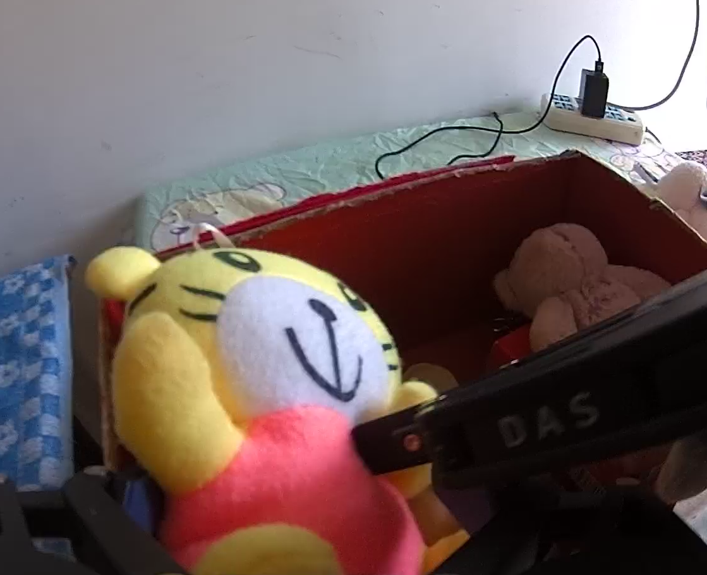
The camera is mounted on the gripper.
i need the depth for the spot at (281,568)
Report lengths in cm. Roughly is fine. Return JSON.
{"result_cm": 10}
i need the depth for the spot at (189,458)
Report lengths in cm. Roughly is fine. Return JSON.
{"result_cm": 10}
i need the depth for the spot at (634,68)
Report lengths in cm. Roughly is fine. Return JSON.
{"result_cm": 73}
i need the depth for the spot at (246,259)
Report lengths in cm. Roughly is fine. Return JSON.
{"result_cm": 16}
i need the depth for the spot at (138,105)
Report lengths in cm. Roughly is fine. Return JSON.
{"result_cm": 49}
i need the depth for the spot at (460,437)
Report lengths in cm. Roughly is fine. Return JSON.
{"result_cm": 9}
